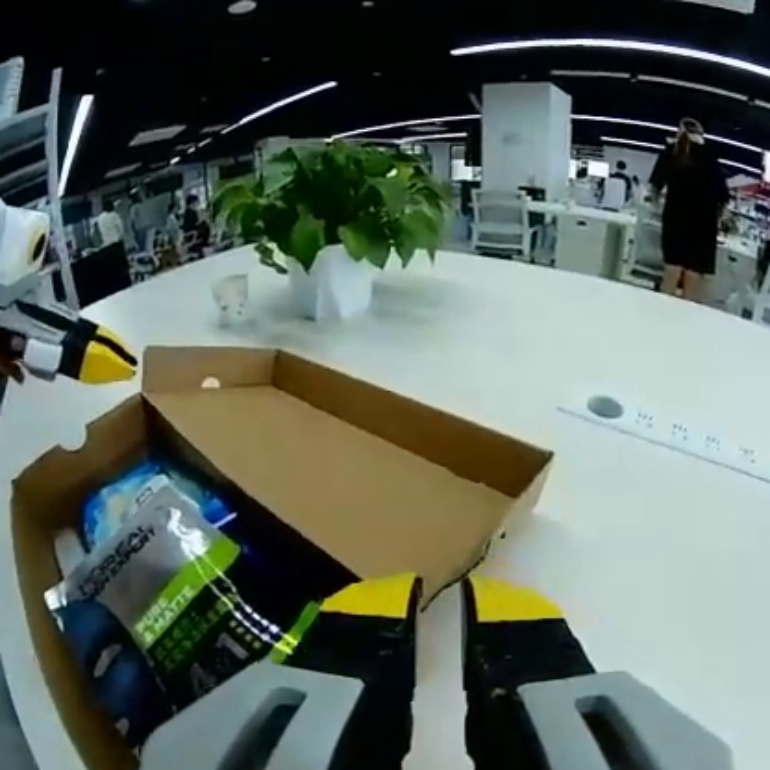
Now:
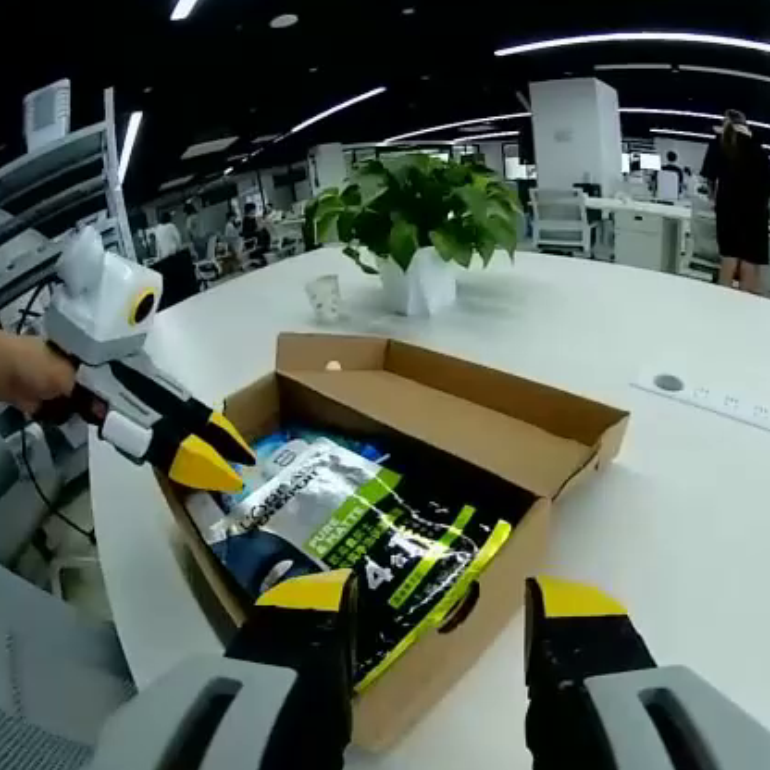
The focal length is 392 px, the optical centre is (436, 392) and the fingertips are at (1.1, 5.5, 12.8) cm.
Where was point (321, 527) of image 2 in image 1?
[150, 608]
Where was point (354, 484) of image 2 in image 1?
[189, 554]
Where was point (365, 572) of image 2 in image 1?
[190, 676]
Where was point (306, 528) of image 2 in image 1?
[135, 606]
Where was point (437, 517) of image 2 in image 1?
[273, 615]
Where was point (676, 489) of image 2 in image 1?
[610, 547]
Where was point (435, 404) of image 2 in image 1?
[316, 438]
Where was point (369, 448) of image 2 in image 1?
[216, 503]
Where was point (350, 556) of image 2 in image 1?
[175, 652]
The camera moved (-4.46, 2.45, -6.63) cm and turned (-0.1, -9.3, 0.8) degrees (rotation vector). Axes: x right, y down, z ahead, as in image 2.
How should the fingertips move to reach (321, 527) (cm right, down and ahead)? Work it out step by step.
Match in image 1: (150, 608)
Lens distortion: too large to triangulate
Estimated depth ≈ 21.3 cm
Right of the camera ≈ -6.7 cm
Down from the camera ≈ 7.9 cm
Offset = (right, down, depth) - fingertips = (-6.7, 7.9, 21.3) - (1.1, 5.5, 12.8) = (-7.8, 2.4, 8.5) cm
If I closed now, would that point be between the fingertips? no
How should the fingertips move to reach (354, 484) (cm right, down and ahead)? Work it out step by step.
Match in image 1: (189, 554)
Lens distortion: too large to triangulate
Estimated depth ≈ 24.0 cm
Right of the camera ≈ -5.2 cm
Down from the camera ≈ 5.8 cm
Offset = (right, down, depth) - fingertips = (-5.2, 5.8, 24.0) - (1.1, 5.5, 12.8) = (-6.3, 0.3, 11.2) cm
If I closed now, would that point be between the fingertips? no
